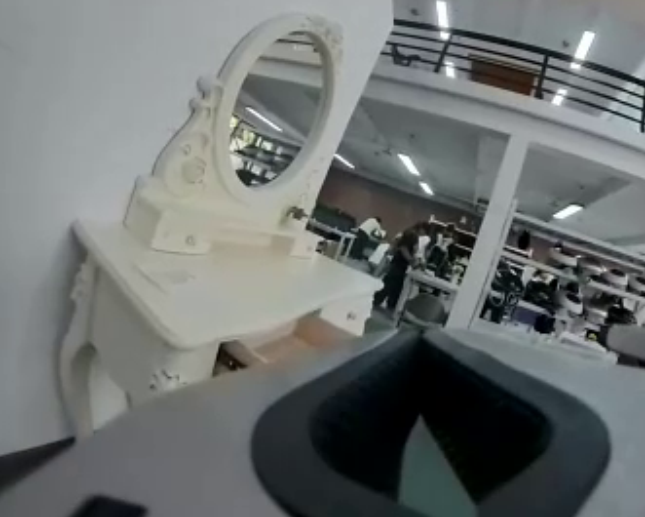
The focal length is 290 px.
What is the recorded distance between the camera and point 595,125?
198.1 cm

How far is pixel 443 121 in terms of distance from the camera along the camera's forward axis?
10.107 feet

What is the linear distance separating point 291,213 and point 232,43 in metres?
0.65

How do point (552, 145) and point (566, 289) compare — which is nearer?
point (552, 145)

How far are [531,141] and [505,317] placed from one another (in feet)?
6.66

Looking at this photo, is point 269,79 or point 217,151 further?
point 269,79

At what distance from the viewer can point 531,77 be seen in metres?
2.41

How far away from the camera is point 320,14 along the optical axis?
0.86 metres

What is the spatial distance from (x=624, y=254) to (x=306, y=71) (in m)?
3.73

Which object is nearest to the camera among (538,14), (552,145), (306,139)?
(306,139)

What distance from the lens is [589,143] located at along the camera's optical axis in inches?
81.49

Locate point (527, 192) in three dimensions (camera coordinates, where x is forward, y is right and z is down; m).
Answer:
(4.119, 3.476, -1.030)

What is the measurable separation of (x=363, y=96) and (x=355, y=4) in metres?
2.72

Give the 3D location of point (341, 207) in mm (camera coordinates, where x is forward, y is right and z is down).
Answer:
(7494, 466, -1276)

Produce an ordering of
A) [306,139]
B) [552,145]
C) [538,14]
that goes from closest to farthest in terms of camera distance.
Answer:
1. [306,139]
2. [552,145]
3. [538,14]

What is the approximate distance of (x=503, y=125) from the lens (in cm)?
249.6

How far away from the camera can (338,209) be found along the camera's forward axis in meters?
7.21

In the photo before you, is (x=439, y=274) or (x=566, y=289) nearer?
(x=566, y=289)

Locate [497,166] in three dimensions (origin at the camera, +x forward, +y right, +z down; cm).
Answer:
(376.5, 264.4, -134.5)

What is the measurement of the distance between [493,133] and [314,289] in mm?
2997

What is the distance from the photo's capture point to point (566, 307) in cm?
235.7

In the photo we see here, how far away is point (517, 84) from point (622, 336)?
3.74 metres

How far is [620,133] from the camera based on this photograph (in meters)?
1.85
